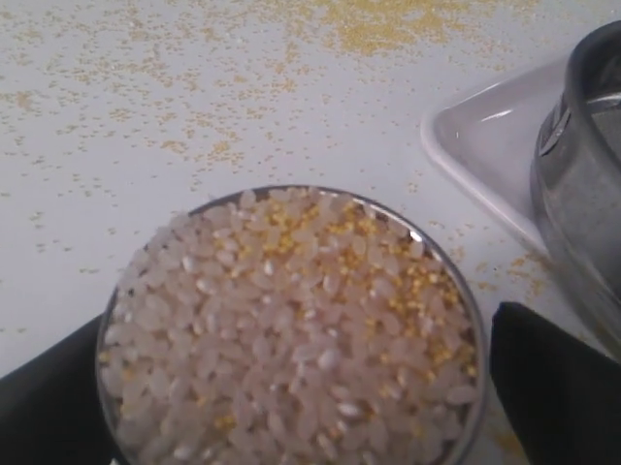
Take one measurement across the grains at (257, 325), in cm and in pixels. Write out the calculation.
True size ≈ 6.6 cm
Opposite edges: (102, 325), (481, 325)
Apparent size = 481 - 102 = 379 px
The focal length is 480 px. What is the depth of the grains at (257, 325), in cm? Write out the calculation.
Distance = focal length · true size / apparent size = 480 · 6.6 / 379 = 8.4 cm
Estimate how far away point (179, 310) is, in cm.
8.5
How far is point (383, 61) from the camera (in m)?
0.281
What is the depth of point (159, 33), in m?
0.287
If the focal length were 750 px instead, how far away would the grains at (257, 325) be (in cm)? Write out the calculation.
Distance = focal length · true size / apparent size = 750 · 6.6 / 379 = 13.1 cm
